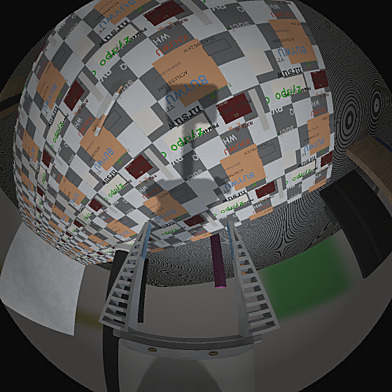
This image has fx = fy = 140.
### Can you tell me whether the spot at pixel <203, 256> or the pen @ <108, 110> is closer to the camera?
The pen @ <108, 110>

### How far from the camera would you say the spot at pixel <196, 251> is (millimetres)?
2095 mm

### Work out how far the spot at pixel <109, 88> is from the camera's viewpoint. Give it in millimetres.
110 mm

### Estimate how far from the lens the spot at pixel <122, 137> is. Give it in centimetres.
16.1 cm

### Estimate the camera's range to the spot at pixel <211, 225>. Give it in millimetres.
307 mm

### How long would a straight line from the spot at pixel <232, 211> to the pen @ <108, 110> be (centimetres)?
27.7 cm

